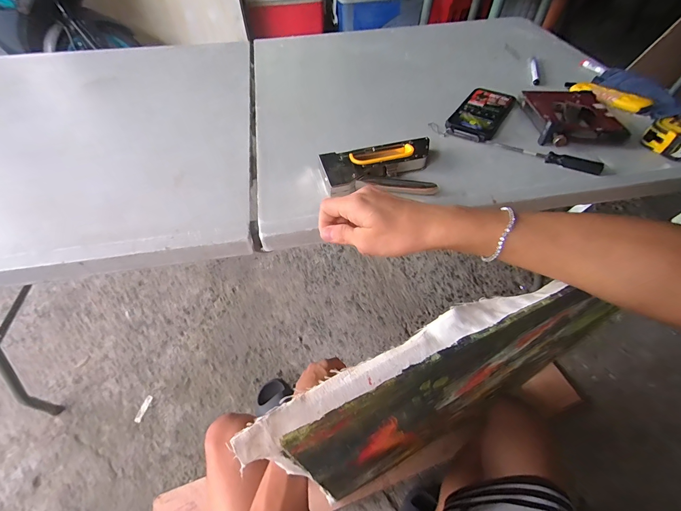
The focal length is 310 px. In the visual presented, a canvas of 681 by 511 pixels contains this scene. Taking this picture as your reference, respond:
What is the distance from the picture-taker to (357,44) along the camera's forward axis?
0.77 meters

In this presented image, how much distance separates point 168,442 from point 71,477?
256mm

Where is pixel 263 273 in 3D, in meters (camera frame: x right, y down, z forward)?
(-0.314, 0.071, 1.237)

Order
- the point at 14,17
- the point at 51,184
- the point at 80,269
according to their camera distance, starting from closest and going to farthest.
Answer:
the point at 80,269 < the point at 51,184 < the point at 14,17

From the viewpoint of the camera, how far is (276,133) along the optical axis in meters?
0.52

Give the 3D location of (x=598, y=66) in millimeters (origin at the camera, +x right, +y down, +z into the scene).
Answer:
(537, -393, 635)

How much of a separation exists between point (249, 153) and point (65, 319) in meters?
1.16

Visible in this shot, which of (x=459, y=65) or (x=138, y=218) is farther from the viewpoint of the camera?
(x=459, y=65)

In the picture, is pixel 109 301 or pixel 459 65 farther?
pixel 109 301

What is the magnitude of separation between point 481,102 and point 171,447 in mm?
1160

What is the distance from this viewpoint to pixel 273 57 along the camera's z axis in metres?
0.72

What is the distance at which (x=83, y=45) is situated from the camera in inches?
70.03

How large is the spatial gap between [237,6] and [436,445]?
2734 millimetres

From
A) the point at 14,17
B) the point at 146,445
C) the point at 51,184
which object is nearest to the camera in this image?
the point at 51,184

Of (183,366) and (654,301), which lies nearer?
(654,301)

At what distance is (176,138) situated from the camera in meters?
0.55

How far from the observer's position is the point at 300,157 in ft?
1.57

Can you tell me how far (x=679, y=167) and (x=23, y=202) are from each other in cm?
95.7

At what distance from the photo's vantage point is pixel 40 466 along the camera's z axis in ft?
2.82

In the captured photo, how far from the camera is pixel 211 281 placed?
122.4cm

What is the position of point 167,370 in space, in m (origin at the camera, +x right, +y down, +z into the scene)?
(-0.572, 0.379, 1.009)

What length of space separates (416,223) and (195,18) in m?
2.71

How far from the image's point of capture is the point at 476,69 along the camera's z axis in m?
0.68
